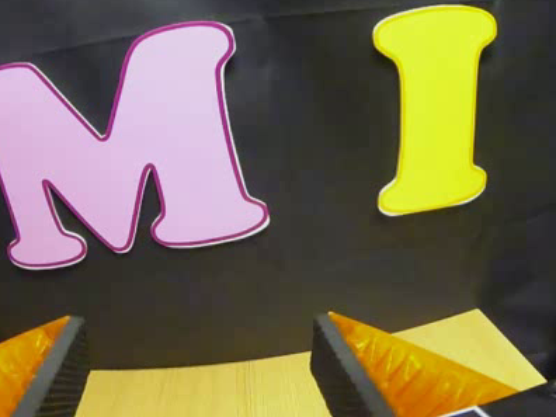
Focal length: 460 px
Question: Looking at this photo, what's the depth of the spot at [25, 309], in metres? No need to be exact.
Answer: Its depth is about 0.59 m.

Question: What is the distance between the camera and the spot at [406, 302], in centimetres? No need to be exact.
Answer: Close to 69 cm.

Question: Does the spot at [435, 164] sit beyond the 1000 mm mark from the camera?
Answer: no

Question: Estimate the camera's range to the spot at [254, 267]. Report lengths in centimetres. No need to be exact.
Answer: The depth is 60 cm.

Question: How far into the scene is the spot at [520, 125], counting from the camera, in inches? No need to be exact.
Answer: Its depth is about 22 in.

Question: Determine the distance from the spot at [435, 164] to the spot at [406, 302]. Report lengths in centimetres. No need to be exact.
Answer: Looks like 26 cm.

